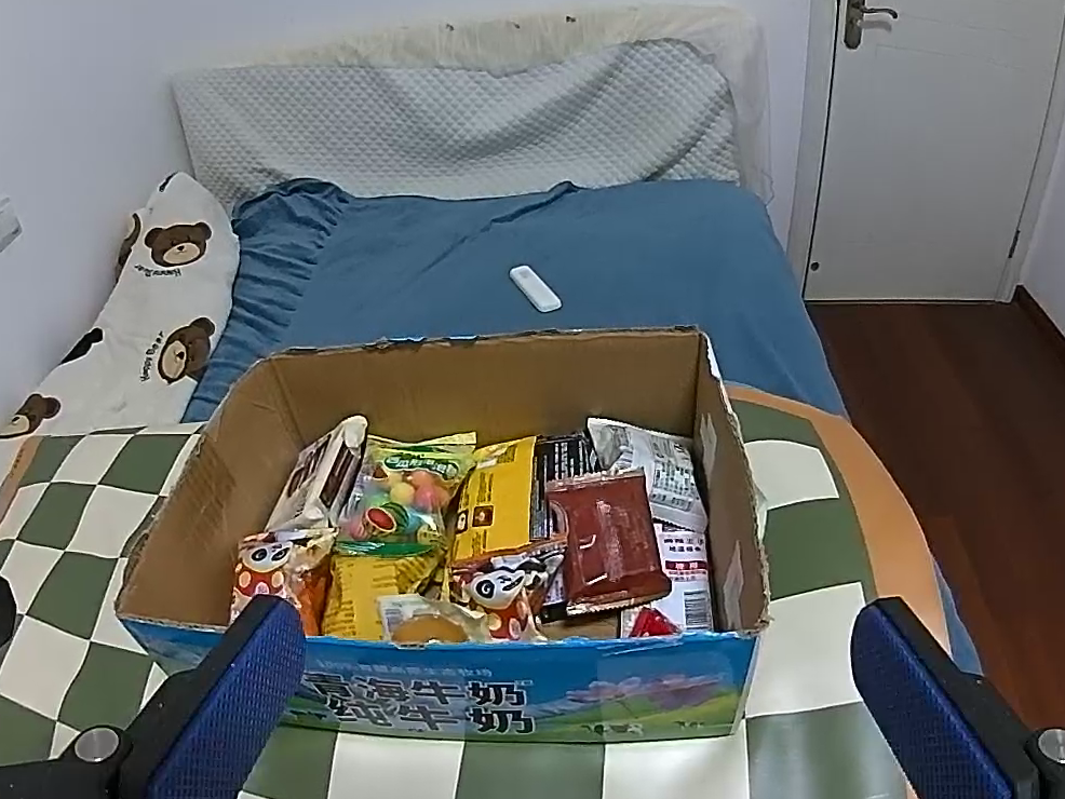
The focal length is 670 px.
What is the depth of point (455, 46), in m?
1.346
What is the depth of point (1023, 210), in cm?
166.9
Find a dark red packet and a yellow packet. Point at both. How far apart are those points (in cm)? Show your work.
Dark red packet: at (606, 541), depth: about 37.0 cm
Yellow packet: at (495, 503), depth: about 40.9 cm
Difference in the image plane: about 6.9 cm
Depth difference = 40.9 - 37.0 = 3.9 cm
Straight-line distance = sqrt(difference in the image plane^2 + depth difference^2) = sqrt(6.9^2 + 3.9^2) = 7.9 cm
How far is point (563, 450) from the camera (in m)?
0.436
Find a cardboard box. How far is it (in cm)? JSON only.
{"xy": [190, 488], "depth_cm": 35.4}
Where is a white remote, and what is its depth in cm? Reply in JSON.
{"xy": [536, 289], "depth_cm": 123.7}
